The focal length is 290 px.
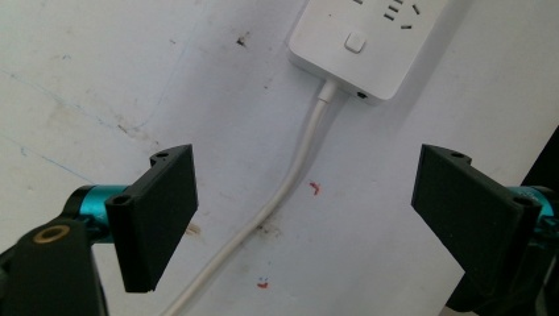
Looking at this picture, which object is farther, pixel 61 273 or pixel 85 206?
pixel 85 206

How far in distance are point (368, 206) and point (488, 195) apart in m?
0.170

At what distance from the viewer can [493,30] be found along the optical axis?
0.737ft

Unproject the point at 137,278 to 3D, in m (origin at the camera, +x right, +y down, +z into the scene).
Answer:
(-0.037, 0.031, 0.074)

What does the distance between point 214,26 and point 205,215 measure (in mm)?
159

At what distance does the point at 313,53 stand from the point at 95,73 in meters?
0.187

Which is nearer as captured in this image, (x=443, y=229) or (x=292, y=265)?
(x=443, y=229)

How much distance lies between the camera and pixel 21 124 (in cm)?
25.2

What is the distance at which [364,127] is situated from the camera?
0.772 feet

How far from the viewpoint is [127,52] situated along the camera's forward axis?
242mm

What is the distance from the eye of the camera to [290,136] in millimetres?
239

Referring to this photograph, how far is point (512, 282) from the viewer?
71 millimetres

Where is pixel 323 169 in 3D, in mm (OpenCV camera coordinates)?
(37, 9, 239)

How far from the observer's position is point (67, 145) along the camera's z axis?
250mm

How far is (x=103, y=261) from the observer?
255 mm

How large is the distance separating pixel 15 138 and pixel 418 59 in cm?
35.4

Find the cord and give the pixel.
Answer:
[290, 178]

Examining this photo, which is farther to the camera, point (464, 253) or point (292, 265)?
point (292, 265)
